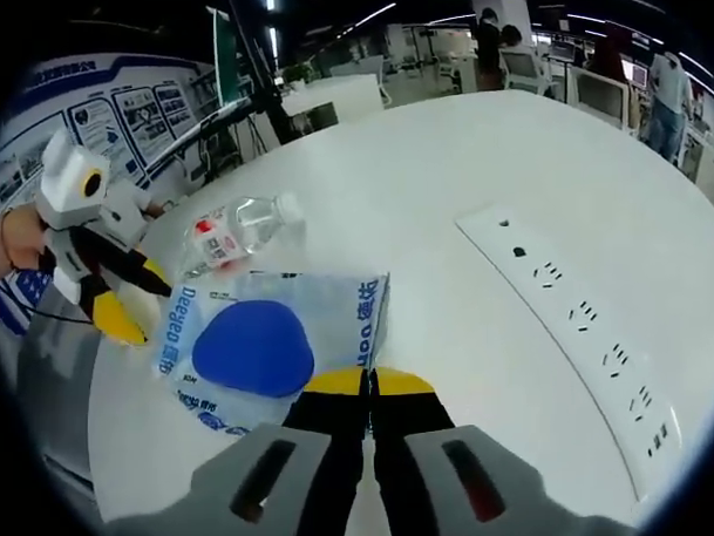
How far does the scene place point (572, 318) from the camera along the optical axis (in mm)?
115

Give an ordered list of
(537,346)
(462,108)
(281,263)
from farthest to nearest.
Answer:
(462,108), (281,263), (537,346)

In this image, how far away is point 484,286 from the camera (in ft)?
0.510

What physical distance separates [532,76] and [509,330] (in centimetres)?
267.4

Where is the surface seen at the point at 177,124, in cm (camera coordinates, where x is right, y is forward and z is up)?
(-288.8, 265.2, 220.5)

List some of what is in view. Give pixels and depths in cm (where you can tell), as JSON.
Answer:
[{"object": "bottle", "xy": [236, 235], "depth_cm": 21.7}, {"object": "white power strip", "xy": [573, 321]}, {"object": "bag", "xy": [258, 347], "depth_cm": 16.1}]

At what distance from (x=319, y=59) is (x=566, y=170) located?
5063 mm

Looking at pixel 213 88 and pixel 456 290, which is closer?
pixel 456 290

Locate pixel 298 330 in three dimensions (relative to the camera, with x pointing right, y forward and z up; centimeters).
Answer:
(-4.0, 16.3, -4.3)

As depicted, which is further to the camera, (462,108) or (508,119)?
(462,108)

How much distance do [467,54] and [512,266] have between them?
163.60 inches

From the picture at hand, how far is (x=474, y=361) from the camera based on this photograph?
125 millimetres

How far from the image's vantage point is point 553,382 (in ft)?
0.319

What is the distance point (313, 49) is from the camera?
10.672ft

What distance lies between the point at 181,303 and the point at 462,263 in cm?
25.6

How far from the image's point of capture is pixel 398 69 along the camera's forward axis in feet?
11.938

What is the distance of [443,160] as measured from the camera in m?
0.282

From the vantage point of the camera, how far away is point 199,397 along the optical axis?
5.65 inches
